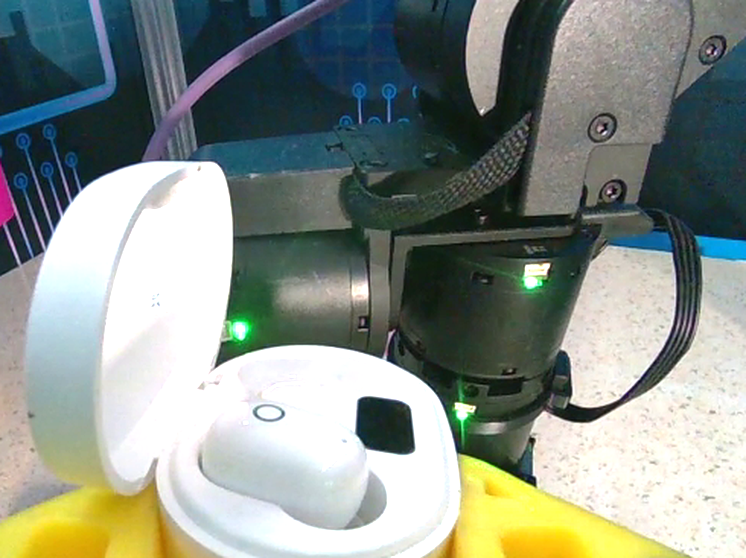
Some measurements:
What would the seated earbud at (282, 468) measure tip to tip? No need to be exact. 2cm.
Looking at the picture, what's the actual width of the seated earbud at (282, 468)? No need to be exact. 1cm.
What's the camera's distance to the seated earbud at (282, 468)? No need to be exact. 7cm.
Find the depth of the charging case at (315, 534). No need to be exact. 6cm.
